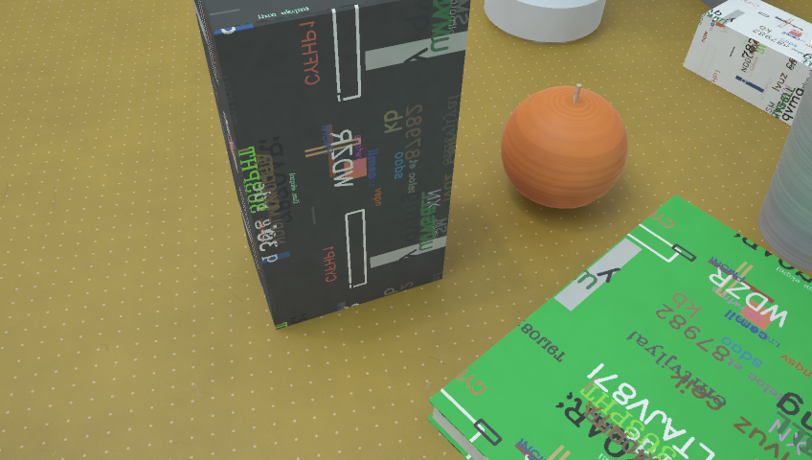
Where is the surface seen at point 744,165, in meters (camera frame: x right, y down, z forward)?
(0.206, -0.039, 0.412)

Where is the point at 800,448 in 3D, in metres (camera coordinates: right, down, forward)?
(0.159, 0.088, 0.272)

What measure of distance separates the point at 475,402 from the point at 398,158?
0.106 metres

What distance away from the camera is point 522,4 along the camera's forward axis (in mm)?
476

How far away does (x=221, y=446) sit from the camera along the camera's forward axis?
285 millimetres

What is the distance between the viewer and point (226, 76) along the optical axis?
0.217m

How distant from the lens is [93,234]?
36.2 centimetres

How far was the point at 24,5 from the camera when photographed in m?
0.516

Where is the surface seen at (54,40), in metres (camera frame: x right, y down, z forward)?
(-0.252, -0.135, 0.484)

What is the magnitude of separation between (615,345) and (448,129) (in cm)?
12.3

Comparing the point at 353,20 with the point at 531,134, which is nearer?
the point at 353,20

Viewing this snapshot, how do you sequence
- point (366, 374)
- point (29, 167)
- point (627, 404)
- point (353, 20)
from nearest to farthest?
point (353, 20)
point (627, 404)
point (366, 374)
point (29, 167)

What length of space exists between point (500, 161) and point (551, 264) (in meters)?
0.083

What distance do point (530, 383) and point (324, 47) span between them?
163 millimetres

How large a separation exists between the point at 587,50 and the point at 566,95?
0.527 ft

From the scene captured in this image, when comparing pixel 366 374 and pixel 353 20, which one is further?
pixel 366 374

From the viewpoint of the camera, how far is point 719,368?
0.971ft

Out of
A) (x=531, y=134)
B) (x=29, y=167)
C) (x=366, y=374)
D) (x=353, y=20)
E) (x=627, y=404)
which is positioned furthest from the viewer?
(x=29, y=167)

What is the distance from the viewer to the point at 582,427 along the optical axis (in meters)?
0.276

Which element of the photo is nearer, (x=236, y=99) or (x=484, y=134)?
(x=236, y=99)

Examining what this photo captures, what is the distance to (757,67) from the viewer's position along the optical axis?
43.7 cm

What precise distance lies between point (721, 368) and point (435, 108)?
170 mm

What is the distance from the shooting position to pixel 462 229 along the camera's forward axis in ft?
1.217
